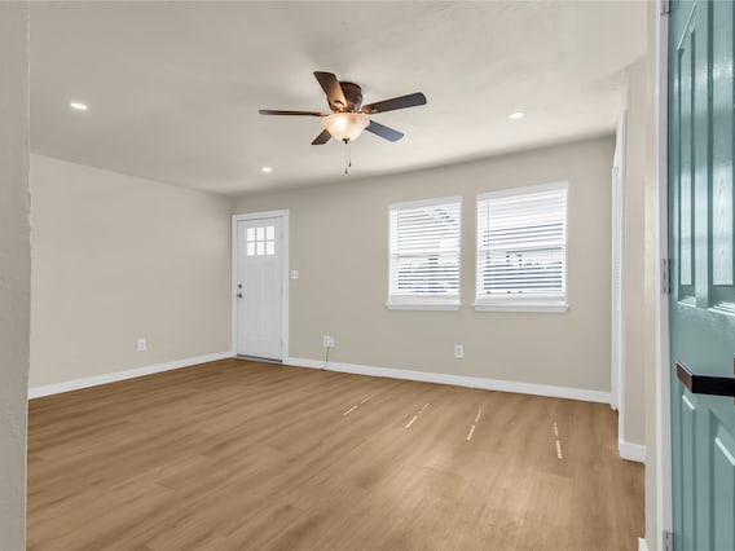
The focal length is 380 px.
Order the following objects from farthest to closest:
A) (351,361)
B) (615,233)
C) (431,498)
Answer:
(351,361) > (615,233) > (431,498)

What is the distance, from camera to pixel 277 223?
5.61 meters

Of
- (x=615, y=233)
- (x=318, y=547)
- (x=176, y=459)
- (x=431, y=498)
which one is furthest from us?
(x=615, y=233)

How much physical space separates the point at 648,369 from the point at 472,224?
301 centimetres

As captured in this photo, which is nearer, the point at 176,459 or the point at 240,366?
the point at 176,459

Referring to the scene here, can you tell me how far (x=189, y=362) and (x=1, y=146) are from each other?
5507 mm

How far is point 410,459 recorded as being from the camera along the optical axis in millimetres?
2445

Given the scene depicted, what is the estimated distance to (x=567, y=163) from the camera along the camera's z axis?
371 centimetres

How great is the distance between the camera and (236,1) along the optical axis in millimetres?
1833

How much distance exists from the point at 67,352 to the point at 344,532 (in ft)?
13.0

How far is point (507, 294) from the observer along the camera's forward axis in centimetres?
400

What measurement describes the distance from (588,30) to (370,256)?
324 cm

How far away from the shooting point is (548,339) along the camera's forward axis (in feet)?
12.4

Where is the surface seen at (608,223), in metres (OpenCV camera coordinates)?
(2.25, -0.49, 3.53)

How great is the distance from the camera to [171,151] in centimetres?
391

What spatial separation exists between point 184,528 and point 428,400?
2.41 meters

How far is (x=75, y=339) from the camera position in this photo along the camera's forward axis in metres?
4.22

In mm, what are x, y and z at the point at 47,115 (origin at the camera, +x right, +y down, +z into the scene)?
(-2538, -1268, 3053)

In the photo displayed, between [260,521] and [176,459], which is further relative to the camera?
[176,459]

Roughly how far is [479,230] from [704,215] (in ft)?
11.3

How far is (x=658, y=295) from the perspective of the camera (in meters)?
1.11

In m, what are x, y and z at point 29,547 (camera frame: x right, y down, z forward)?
(-1.47, 1.18, 1.67)

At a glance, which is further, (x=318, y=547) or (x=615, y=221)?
(x=615, y=221)
